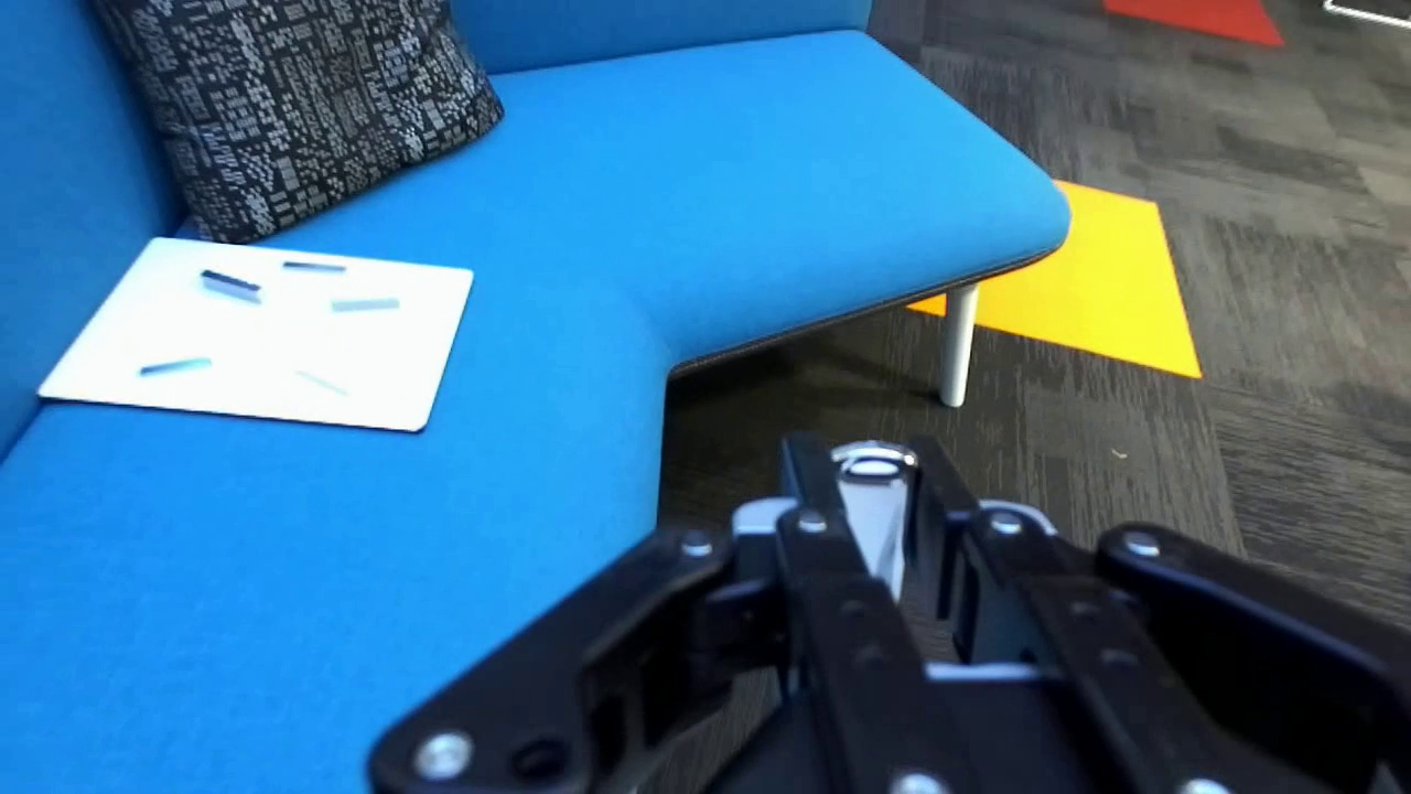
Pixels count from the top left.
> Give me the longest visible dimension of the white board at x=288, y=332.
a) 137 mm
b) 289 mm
b
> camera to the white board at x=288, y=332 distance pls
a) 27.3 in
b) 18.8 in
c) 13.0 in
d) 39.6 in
a
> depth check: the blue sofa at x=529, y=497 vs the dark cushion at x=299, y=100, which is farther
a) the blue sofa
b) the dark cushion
b
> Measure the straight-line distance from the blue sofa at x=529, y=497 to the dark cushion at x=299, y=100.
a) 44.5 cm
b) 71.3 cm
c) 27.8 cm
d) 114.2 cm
a
